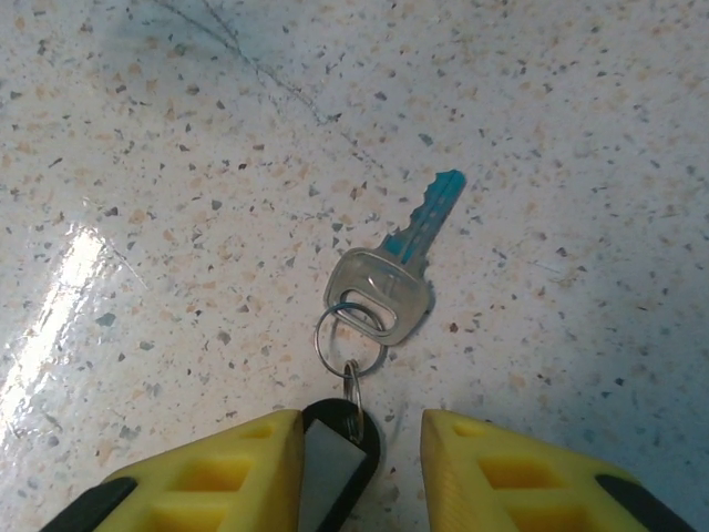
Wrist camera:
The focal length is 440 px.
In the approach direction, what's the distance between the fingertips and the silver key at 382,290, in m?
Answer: 0.030 m
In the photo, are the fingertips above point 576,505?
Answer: yes
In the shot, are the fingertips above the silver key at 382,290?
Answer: no
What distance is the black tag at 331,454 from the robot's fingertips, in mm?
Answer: 14 mm
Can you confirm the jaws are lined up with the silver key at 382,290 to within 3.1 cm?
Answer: yes
